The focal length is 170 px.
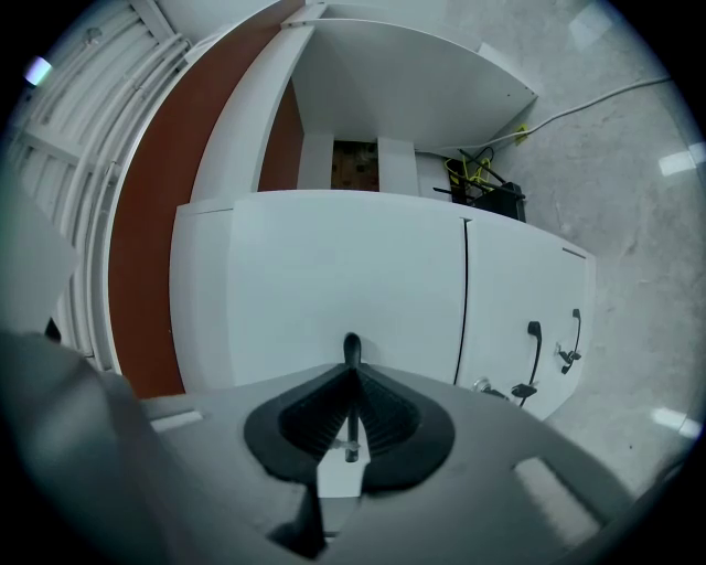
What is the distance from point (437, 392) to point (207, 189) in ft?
0.816

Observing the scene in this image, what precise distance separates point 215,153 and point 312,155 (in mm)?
546

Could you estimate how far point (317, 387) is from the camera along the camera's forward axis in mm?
71

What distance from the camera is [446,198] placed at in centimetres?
64.3

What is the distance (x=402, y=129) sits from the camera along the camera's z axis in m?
0.487

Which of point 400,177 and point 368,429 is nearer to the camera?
point 368,429

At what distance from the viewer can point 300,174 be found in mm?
554

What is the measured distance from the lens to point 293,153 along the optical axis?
461mm

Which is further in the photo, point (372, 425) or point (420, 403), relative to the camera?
point (372, 425)

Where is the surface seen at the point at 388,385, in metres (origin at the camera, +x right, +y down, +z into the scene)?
(0.018, 0.051, 0.072)

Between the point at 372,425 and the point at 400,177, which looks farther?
the point at 400,177

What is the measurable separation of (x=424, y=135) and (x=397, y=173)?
203 millimetres

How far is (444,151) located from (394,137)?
0.771ft

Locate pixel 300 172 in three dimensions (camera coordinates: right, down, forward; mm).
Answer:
(-193, -408, 554)

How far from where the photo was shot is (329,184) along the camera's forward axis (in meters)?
0.569

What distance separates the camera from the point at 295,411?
0.180ft

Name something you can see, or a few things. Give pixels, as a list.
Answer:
- white drawer [331,276]
- thin dark handle [351,349]

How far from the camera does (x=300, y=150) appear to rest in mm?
528
